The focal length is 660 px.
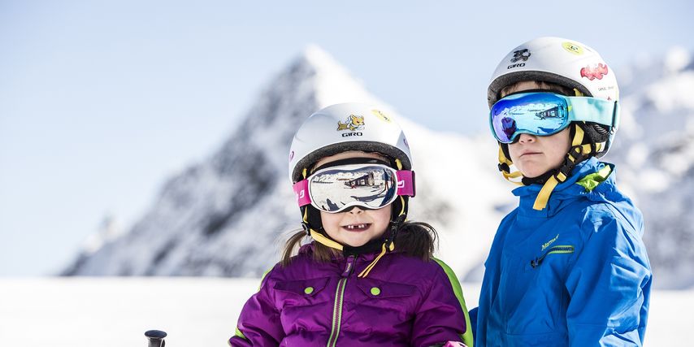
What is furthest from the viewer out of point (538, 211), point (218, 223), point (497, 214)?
point (218, 223)

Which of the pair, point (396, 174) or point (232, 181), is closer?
point (396, 174)

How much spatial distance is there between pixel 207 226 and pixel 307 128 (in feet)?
239

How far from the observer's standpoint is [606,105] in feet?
10.4

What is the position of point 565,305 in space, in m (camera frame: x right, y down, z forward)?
(0.95, 0.58, 2.87)

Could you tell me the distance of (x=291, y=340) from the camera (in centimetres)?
307

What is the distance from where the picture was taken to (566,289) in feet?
9.49

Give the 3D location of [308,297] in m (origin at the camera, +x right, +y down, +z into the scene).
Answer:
(-0.18, 0.59, 3.10)

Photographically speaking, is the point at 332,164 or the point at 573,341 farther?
the point at 332,164

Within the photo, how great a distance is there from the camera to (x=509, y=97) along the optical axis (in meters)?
3.28

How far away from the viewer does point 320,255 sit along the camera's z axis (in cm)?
328

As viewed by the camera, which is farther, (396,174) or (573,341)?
(396,174)

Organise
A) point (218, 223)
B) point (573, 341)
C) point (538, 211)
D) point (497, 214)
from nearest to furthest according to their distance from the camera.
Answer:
point (573, 341) → point (538, 211) → point (497, 214) → point (218, 223)

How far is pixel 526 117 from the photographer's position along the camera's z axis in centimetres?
319

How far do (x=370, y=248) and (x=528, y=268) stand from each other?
0.75 metres

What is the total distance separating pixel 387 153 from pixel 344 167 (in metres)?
0.26

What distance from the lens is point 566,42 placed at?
330cm

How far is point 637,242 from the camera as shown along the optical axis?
108 inches

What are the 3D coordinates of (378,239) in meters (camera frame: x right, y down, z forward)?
(0.16, 0.33, 3.26)

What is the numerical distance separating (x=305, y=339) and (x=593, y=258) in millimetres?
1308

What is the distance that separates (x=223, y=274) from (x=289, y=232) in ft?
195

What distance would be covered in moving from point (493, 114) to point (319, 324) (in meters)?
1.37

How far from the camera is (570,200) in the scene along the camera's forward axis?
9.98ft
